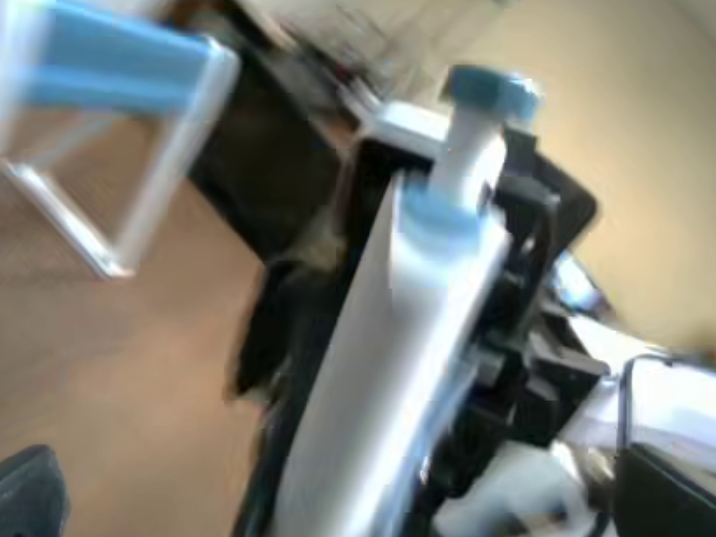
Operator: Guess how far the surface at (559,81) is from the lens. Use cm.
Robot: Its depth is about 332.4 cm.
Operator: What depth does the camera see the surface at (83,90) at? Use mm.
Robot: Roughly 391 mm.
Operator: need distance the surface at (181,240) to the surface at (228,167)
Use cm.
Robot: That's roughly 45.7 cm.
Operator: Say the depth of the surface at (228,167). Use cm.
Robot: Around 125.7 cm.
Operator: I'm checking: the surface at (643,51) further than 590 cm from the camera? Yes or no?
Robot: no
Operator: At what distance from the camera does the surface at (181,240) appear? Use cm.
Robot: Roughly 84.0 cm from the viewpoint.
